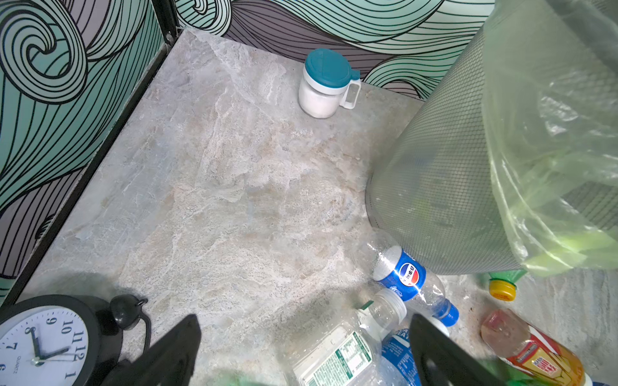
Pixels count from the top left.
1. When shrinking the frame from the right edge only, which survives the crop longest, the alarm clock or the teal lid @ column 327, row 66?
The alarm clock
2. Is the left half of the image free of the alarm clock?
No
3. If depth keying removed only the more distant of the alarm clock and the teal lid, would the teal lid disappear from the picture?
Yes
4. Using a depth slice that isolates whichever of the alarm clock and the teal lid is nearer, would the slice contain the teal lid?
No
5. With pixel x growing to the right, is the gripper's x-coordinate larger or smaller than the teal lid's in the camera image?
Smaller
